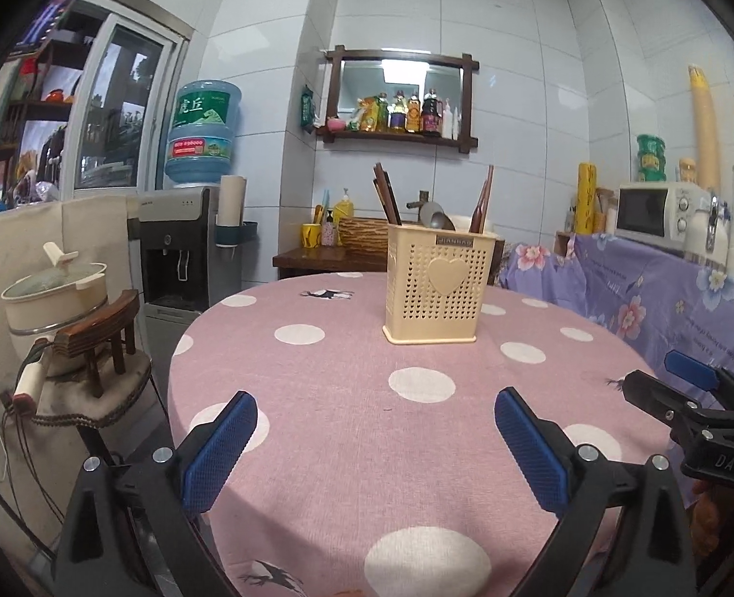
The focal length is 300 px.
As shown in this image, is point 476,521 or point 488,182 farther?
point 488,182

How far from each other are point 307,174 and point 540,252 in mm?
1056

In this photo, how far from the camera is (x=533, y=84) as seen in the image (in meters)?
1.095

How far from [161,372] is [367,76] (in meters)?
1.675

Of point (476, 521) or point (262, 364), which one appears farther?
point (262, 364)

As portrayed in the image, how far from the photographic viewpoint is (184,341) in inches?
13.52

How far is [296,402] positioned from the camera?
0.257 m

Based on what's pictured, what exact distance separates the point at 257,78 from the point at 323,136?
465 millimetres

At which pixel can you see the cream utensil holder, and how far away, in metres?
(436, 292), 0.379 metres

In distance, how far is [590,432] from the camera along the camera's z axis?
205mm

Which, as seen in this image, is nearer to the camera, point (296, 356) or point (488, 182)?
point (296, 356)

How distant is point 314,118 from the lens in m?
1.071

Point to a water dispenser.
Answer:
(181, 244)

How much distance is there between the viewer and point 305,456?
0.192 m

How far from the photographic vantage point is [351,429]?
227 mm

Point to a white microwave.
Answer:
(659,212)

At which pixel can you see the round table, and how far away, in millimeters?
(327, 418), 238 millimeters

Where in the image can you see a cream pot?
[55,297]

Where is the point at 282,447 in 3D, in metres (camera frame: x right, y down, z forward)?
(-0.064, 0.112, 0.198)

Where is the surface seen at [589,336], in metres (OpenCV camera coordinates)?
(0.425, 0.069, 0.450)

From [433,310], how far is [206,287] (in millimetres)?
800

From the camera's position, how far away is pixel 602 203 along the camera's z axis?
1023 millimetres
